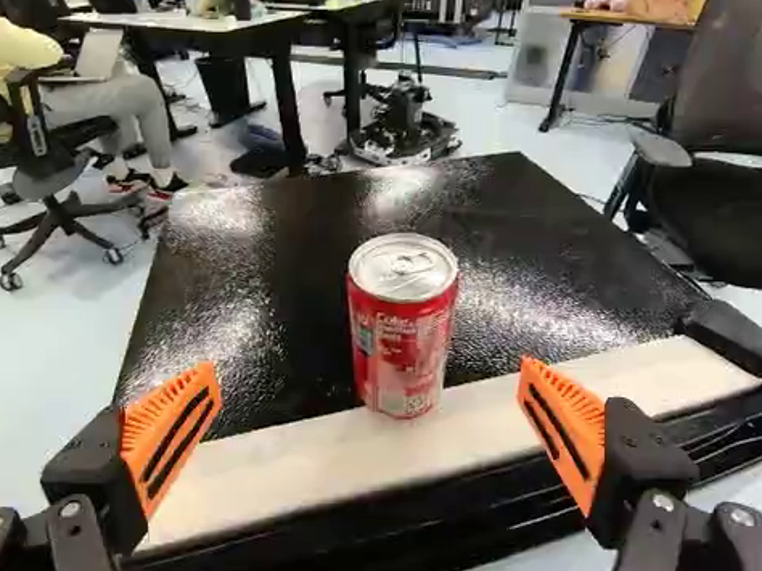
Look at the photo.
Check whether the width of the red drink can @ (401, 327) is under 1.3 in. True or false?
False.
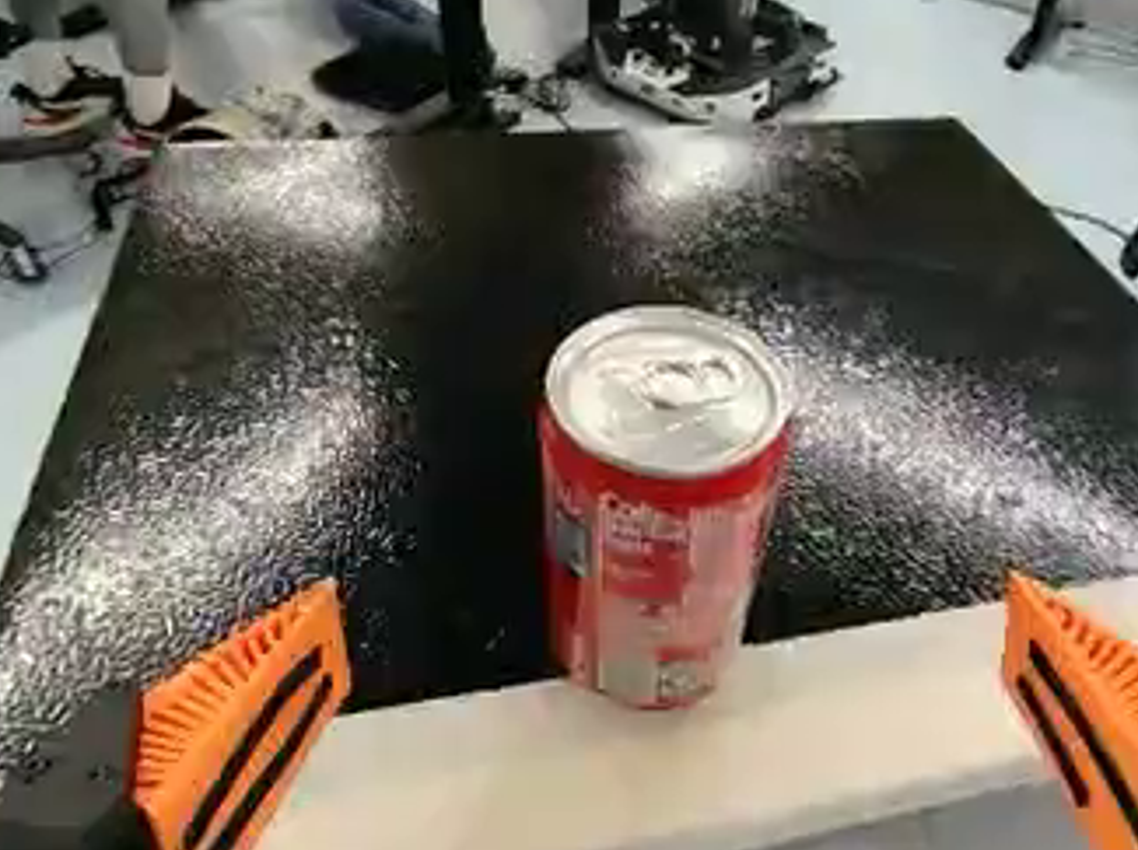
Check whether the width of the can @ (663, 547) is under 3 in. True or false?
True.
